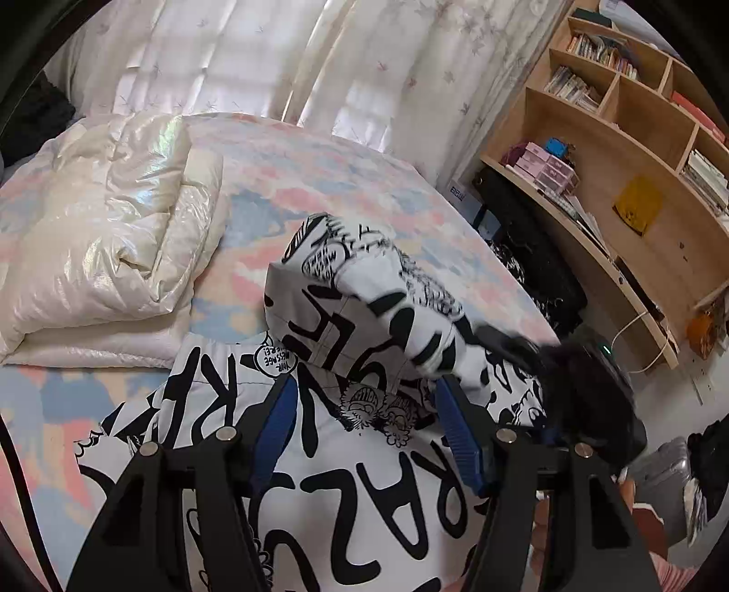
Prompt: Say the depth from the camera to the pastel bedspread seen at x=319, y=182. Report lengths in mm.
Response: about 634 mm

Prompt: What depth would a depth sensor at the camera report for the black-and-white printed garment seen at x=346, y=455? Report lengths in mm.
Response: about 244 mm

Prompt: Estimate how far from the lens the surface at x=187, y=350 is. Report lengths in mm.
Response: about 216 mm

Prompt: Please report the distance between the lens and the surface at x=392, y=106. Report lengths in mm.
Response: about 1019 mm

